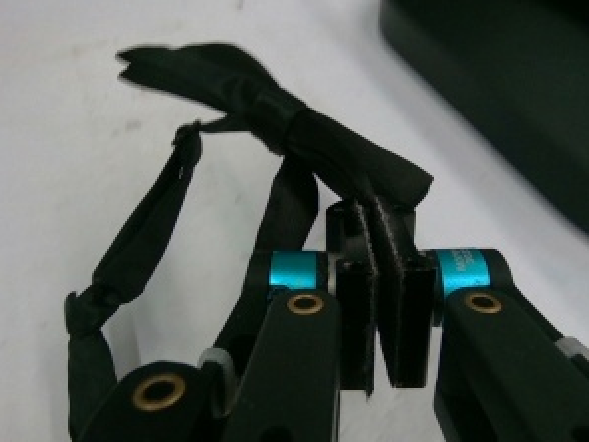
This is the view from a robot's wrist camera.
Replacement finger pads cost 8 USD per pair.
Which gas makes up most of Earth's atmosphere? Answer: Nitrogen
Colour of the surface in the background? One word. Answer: White
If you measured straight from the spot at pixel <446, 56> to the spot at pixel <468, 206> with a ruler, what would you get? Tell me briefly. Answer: roughly 8.2cm
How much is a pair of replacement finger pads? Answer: A pair of replacement finger pads costs 8 USD.
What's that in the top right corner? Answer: Part of a dark, round-cornered object
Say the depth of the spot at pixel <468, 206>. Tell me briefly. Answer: 19.7cm, roughly.
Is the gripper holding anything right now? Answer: Yes, it's gripping a black bow tie between its fingers.
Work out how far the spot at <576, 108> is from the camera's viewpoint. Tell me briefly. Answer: 23.6cm or so.
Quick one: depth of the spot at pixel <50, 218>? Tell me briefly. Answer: About 20.5cm from the camera.
